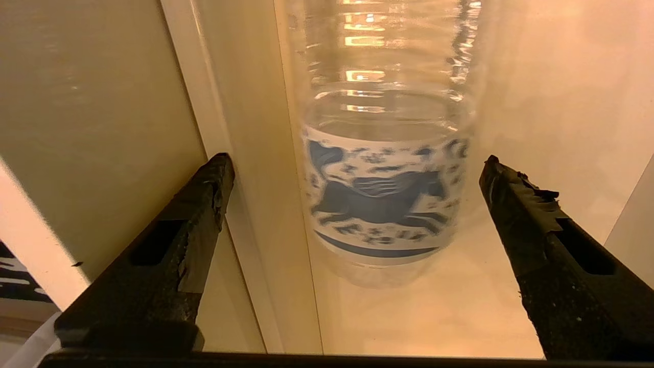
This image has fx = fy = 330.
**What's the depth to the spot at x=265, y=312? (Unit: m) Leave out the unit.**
0.174

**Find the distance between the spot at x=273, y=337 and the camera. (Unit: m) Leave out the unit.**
0.187

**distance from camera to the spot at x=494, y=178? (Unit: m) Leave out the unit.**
0.120

